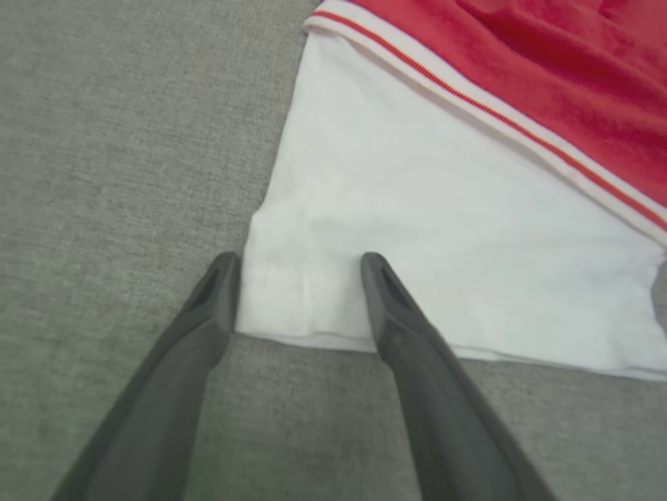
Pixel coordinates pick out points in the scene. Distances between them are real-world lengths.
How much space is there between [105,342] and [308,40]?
0.135 metres

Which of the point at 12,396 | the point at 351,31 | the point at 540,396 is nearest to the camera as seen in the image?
the point at 12,396

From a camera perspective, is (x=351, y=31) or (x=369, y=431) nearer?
(x=369, y=431)

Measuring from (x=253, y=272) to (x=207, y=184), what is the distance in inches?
1.33

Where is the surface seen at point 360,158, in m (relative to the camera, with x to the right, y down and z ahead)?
(0.010, -0.032, 0.120)

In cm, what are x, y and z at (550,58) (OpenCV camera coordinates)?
(8.9, -7.9, 14.0)

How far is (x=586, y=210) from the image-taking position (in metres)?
0.125

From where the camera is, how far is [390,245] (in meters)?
0.111

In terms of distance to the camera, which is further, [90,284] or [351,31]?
[351,31]

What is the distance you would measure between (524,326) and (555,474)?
4.3 centimetres

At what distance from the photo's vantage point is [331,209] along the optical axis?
0.109 metres

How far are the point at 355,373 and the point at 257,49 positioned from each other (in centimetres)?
12.9

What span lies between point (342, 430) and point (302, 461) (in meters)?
0.013

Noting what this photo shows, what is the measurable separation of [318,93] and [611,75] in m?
0.115

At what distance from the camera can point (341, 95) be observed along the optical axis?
12.8cm

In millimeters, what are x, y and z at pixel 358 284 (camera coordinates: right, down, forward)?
(8, 10, 105)

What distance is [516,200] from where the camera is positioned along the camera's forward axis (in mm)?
124

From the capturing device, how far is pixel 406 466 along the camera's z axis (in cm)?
9.4

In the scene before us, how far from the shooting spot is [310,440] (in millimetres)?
90

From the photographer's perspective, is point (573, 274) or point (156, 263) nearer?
point (156, 263)

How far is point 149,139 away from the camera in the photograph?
0.357 feet

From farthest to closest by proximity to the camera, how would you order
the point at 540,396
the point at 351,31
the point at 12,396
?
the point at 351,31 > the point at 540,396 > the point at 12,396

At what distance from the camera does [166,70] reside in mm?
121
